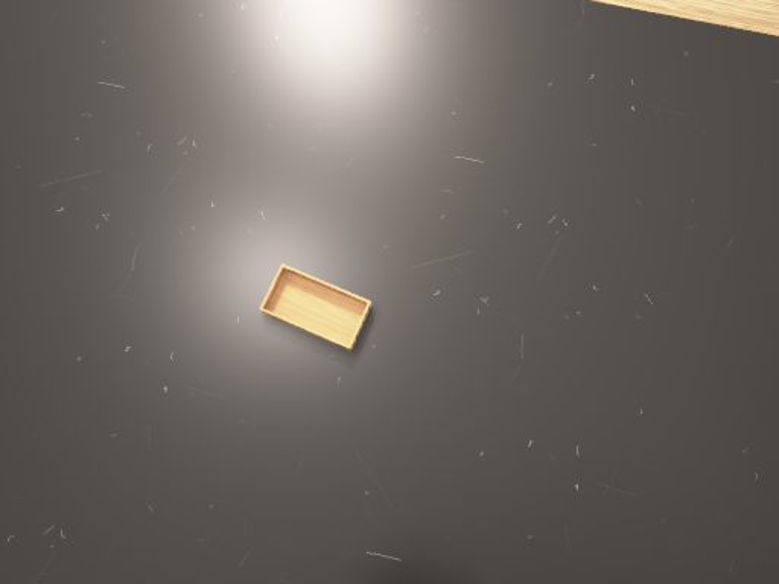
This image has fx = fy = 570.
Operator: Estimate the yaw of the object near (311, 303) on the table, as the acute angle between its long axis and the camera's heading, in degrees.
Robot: 66
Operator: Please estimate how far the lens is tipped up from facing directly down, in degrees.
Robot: 13
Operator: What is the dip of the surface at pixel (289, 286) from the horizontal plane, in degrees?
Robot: 1
